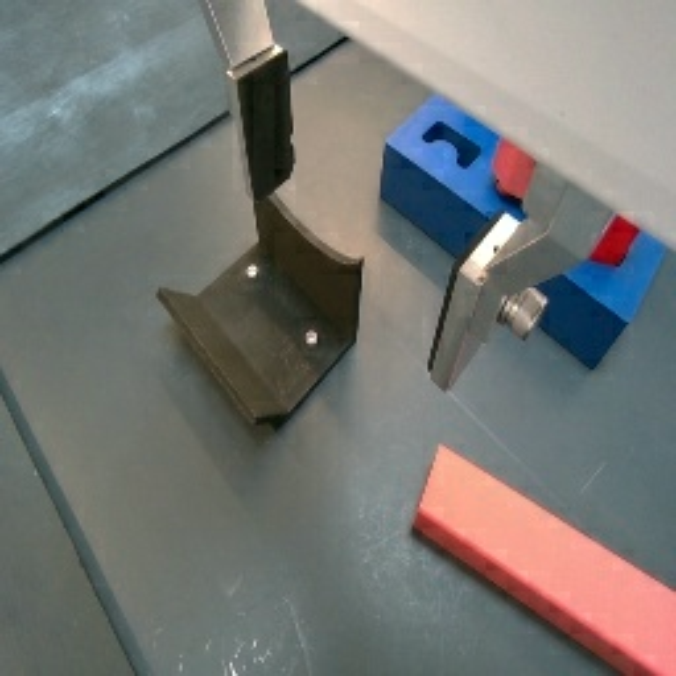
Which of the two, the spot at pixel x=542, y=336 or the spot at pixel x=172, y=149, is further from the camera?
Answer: spot at pixel x=172, y=149
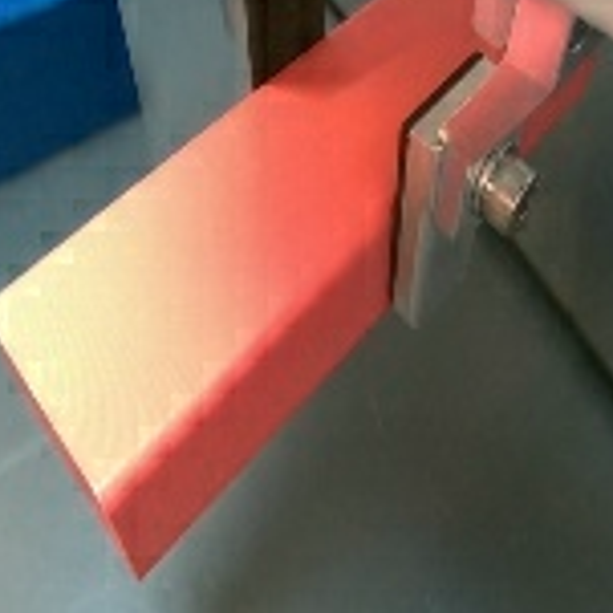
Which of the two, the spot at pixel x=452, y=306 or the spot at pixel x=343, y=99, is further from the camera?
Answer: spot at pixel x=452, y=306
